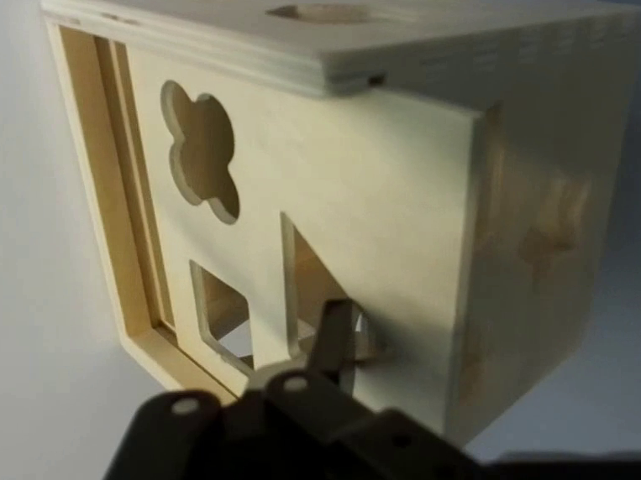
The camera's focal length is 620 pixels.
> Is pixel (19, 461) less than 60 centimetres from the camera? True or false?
True
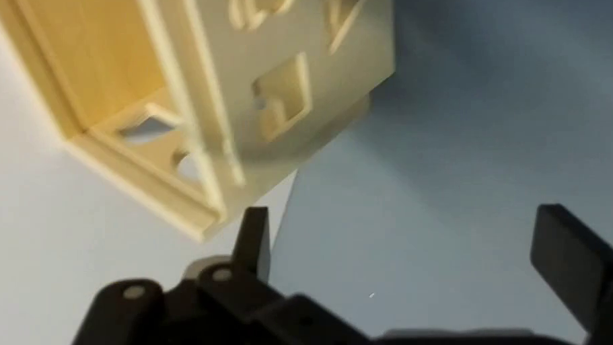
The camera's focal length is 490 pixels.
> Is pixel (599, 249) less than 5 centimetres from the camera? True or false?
False
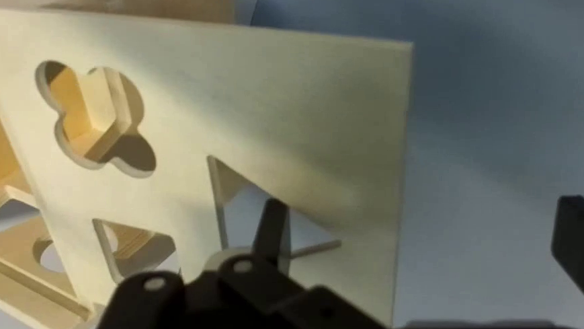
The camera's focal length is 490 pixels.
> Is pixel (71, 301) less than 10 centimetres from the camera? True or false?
False
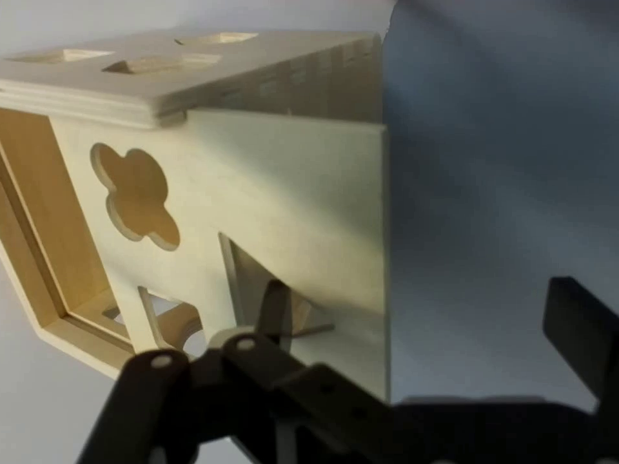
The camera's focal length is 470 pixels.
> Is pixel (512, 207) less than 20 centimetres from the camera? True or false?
False
